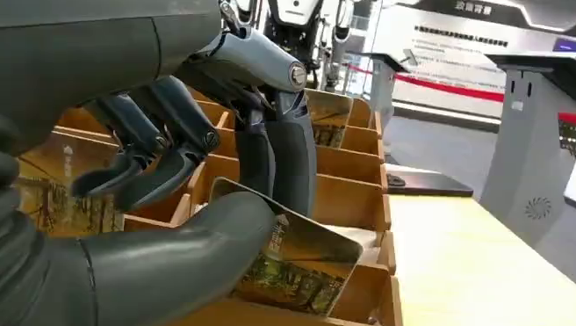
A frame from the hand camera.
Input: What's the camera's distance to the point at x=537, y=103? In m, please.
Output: 1.26 m
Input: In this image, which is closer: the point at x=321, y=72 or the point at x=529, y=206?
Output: the point at x=529, y=206
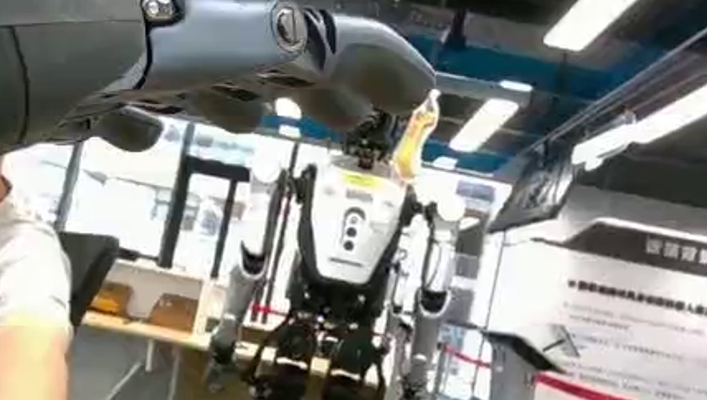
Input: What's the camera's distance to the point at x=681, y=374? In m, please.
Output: 6.17 m
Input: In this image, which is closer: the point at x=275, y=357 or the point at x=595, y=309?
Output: the point at x=275, y=357
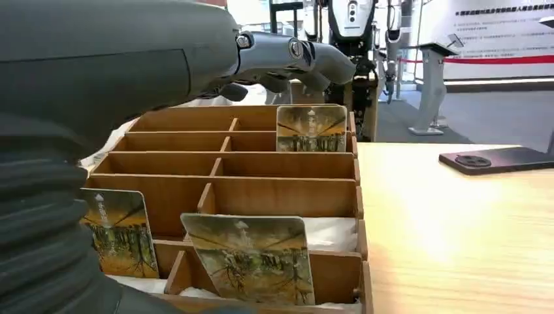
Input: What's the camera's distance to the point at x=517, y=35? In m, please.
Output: 4.95 m
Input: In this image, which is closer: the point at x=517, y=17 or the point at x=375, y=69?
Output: the point at x=375, y=69
